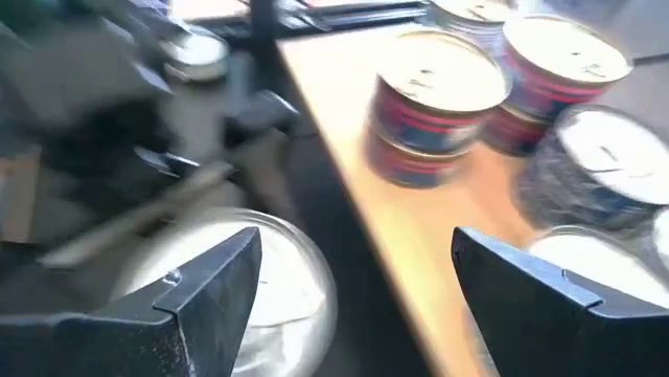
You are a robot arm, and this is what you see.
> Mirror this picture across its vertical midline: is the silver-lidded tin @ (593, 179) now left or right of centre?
left
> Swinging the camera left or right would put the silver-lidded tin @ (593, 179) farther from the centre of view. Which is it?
left
